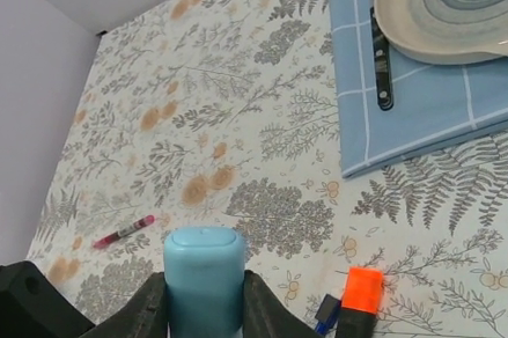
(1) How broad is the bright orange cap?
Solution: The bright orange cap has a width of 2.6 cm.
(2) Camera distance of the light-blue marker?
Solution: The photo places the light-blue marker at a depth of 12.5 cm.
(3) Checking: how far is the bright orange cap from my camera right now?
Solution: The bright orange cap sits 33.8 cm from the camera.
